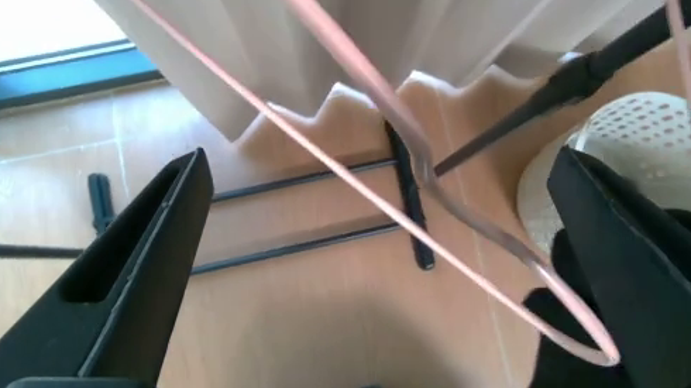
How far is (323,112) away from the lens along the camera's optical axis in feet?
3.86

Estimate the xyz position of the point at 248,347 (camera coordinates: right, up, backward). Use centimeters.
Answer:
(-22.7, -36.2, -108.9)

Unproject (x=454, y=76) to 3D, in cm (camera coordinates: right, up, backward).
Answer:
(26.9, 28.8, -111.3)

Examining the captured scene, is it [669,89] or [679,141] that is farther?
[669,89]

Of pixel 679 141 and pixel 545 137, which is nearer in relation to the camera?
pixel 679 141

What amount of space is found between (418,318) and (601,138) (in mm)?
643

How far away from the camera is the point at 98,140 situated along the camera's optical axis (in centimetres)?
112.3

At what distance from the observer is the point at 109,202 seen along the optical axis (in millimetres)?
1098

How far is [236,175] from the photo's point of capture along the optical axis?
1.13m

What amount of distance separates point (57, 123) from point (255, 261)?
0.60 metres

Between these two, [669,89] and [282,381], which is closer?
[282,381]

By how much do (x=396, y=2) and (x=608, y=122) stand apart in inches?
26.19

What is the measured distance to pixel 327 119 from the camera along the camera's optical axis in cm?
117.3

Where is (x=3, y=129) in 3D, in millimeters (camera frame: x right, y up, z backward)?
(-837, 159, -1116)

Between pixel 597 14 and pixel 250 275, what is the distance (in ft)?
3.06

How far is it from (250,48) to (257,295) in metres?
0.59

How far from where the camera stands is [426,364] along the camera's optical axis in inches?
43.24

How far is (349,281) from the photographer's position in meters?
1.12

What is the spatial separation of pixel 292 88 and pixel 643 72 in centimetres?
100.0

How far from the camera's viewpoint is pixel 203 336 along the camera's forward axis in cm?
108.7

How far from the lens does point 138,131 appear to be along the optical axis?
1.13 meters
